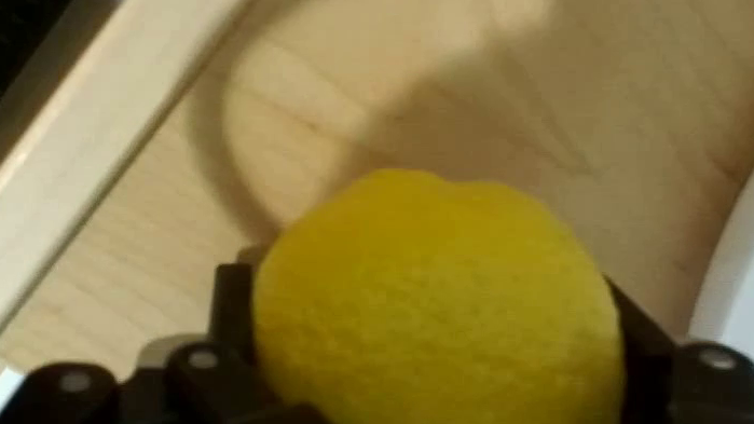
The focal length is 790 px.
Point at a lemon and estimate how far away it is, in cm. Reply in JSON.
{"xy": [440, 326], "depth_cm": 12.5}
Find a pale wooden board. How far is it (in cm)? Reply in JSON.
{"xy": [554, 13], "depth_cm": 15.7}
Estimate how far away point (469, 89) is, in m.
0.159
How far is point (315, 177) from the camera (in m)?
0.161
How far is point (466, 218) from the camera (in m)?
0.136
